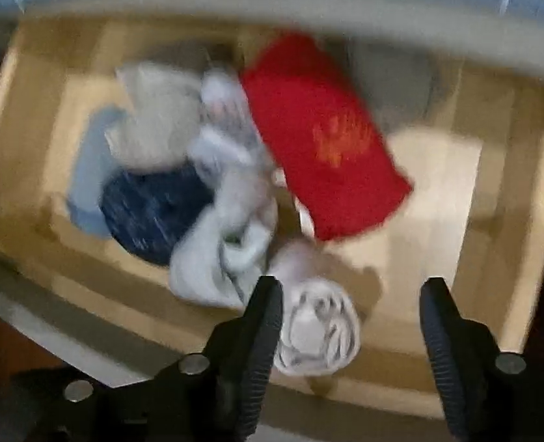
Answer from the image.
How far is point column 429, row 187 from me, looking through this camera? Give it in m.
0.271
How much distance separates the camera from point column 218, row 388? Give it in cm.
8.3
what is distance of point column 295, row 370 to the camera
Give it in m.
0.208
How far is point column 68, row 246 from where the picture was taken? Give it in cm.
35.3
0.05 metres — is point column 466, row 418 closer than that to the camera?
nope
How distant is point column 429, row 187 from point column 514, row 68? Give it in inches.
5.9
